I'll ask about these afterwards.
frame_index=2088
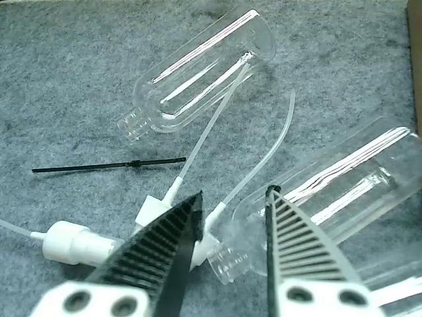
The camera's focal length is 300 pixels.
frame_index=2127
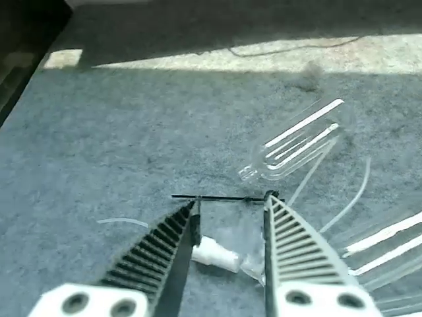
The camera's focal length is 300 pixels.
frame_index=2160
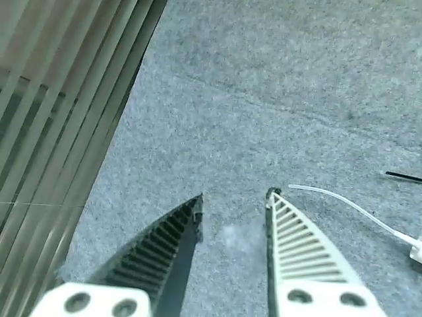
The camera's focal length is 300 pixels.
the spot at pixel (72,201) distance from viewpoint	41.7 cm.
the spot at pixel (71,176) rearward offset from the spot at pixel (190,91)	5.6 cm.
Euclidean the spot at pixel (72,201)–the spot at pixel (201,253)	21.4 cm.
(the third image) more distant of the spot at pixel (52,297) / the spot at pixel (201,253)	The spot at pixel (201,253).
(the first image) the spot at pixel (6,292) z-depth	18.0 cm.
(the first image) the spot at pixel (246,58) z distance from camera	21.7 cm.
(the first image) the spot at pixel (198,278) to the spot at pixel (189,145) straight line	8.2 cm.
